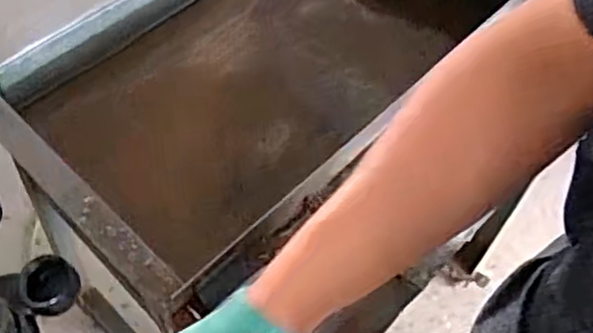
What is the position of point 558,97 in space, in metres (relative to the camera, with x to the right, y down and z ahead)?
(0.160, -0.043, 0.416)

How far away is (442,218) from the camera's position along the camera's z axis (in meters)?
0.438

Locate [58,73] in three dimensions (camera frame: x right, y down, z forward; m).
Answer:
(-0.352, -0.138, 0.900)

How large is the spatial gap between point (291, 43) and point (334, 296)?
0.721 m

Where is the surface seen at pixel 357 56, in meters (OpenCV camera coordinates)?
(0.101, -0.188, 1.098)

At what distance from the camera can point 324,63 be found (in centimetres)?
110.0

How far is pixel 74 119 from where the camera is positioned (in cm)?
96.3

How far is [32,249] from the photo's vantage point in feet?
5.082

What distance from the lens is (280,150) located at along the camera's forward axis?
35.81 inches

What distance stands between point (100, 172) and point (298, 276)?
27.13 inches

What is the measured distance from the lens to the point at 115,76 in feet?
3.181

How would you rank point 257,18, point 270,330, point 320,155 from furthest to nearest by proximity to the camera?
point 257,18, point 320,155, point 270,330

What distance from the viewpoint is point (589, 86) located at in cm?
41.5

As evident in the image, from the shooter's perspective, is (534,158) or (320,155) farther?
(320,155)

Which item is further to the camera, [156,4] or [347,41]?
[347,41]

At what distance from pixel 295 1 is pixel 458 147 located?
28.29 inches

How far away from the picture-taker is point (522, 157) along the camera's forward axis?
431 mm

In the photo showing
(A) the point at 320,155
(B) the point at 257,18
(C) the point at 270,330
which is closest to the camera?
(C) the point at 270,330

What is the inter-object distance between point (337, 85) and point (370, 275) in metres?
0.697

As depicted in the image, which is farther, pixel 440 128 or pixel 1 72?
pixel 1 72

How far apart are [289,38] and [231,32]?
102mm

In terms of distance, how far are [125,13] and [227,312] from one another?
0.645 m

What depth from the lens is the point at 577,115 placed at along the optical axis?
1.399 feet
